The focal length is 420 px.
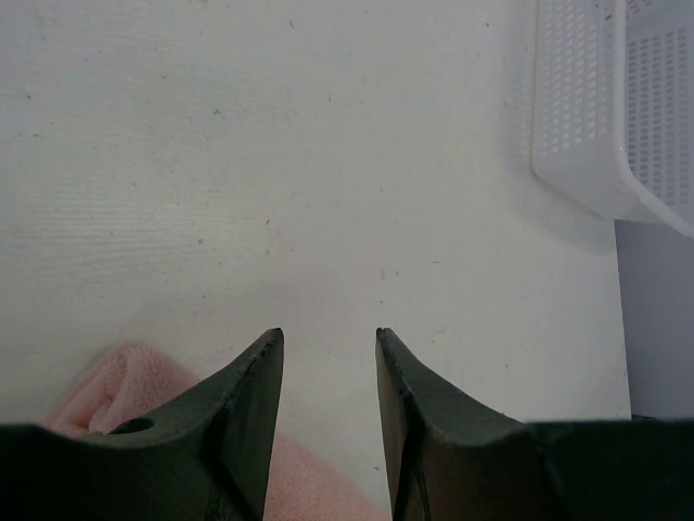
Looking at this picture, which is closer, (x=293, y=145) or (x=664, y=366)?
(x=293, y=145)

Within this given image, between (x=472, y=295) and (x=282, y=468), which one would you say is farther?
(x=472, y=295)

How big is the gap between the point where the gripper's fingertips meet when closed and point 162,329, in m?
0.119

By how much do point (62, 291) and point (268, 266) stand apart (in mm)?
108

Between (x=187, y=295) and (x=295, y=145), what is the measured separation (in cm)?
12.0

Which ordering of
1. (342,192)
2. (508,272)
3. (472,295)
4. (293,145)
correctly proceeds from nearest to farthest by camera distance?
(293,145)
(342,192)
(472,295)
(508,272)

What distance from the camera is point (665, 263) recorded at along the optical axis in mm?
613

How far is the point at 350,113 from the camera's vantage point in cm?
31.1

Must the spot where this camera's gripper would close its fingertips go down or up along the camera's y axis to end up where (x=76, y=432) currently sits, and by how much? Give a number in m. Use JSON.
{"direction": "down", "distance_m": 0.052}

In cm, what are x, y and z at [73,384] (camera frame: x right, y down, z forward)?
(-13.2, 5.7, 19.6)

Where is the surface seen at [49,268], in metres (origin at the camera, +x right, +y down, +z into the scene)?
(-0.141, 0.002, 0.193)

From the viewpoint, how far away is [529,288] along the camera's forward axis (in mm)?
452

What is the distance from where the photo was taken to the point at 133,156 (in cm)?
21.8

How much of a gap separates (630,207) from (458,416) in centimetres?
49.5

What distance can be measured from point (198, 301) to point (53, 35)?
14.6 cm

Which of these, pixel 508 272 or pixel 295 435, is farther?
pixel 508 272

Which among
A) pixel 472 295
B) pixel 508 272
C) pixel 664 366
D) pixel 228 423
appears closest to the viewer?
pixel 228 423

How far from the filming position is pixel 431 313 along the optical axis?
0.353m

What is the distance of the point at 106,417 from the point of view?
19.2cm

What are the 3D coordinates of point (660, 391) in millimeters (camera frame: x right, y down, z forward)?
(465, 193, 633)

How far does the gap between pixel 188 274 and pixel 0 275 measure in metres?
0.080

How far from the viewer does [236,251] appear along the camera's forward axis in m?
0.251

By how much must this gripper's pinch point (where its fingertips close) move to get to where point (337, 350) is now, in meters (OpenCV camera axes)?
(-0.003, 0.035, 0.144)

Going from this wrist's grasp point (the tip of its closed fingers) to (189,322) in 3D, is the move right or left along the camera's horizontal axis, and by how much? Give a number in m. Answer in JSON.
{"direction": "left", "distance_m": 0.082}

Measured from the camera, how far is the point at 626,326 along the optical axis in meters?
0.654

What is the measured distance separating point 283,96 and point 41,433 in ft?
0.893

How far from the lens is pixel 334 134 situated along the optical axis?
300mm
